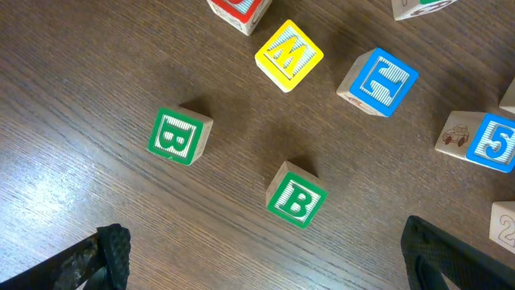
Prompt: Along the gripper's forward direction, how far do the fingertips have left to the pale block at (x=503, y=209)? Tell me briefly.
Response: 76 millimetres along the approach axis.

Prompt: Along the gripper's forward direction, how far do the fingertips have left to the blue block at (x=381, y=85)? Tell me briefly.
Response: 82 millimetres along the approach axis.

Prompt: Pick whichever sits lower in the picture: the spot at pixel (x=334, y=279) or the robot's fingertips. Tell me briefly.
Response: In the picture, the spot at pixel (x=334, y=279) appears lower than the robot's fingertips.

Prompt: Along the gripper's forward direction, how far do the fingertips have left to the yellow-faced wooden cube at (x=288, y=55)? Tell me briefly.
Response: 90 millimetres along the approach axis.

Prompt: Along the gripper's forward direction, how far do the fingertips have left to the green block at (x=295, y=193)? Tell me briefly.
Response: 66 millimetres along the approach axis.

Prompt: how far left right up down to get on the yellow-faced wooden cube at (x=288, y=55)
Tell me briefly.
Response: Go 19 millimetres to the right and 52 millimetres up.

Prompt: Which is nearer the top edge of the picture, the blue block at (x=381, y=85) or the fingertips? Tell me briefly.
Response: The blue block at (x=381, y=85) is nearer the top of the picture than the fingertips.

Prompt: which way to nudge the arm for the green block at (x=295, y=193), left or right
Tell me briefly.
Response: right

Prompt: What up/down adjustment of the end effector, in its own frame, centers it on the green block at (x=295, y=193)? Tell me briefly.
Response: Shift 29 millimetres down.

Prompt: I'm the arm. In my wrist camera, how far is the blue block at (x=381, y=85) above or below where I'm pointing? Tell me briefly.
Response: Target offset 36 millimetres up.

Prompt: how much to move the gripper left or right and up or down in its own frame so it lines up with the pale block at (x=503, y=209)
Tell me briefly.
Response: Shift 176 millimetres to the right and 50 millimetres down.

